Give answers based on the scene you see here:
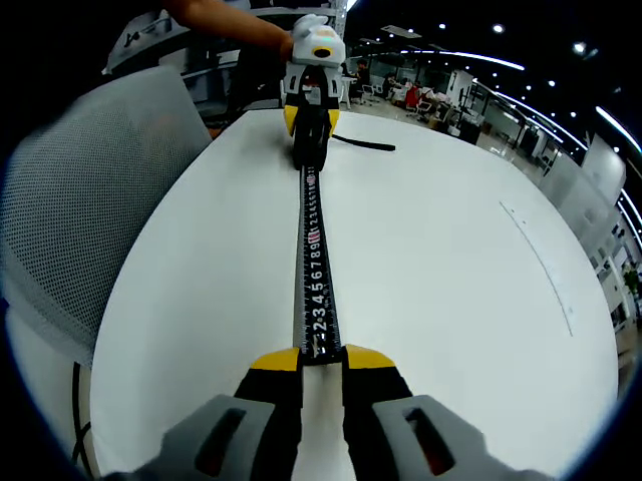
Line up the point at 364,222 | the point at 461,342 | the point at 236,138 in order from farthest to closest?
the point at 236,138, the point at 364,222, the point at 461,342

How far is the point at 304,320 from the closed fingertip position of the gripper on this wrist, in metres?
0.024

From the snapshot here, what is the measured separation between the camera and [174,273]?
0.152 m

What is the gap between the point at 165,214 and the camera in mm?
197

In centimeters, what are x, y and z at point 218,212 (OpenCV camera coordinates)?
(-11.6, -3.7, 20.6)

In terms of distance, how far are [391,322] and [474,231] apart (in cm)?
19.2

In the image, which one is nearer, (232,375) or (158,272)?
(232,375)

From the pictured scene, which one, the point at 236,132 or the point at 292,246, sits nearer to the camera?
the point at 292,246

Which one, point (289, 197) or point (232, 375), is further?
point (289, 197)

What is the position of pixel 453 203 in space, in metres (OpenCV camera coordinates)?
(0.193, -0.065, 0.273)

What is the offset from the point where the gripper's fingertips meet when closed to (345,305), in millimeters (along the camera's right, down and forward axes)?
(11, -18, 29)

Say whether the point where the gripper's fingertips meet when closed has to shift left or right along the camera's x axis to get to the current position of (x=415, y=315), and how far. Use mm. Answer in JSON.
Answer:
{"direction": "right", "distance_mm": 68}

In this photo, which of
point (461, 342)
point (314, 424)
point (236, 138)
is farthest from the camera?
point (236, 138)

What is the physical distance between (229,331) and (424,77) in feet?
22.067

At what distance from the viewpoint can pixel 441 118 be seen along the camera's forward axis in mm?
3504

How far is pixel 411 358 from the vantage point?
0.425 ft

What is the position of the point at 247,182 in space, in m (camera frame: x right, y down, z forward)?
(-0.099, -0.082, 0.247)

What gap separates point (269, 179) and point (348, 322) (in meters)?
0.198

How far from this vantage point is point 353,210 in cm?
22.9

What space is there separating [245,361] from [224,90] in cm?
161.5

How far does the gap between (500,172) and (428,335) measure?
64.7 cm

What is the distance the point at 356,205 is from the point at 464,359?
0.629 ft

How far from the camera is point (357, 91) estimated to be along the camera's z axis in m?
3.788

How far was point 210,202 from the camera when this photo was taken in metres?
0.216

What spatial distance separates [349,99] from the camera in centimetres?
378.5

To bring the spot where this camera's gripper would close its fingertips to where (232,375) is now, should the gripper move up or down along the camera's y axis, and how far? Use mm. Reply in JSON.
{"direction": "down", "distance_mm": 22}

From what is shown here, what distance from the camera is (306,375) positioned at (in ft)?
0.379
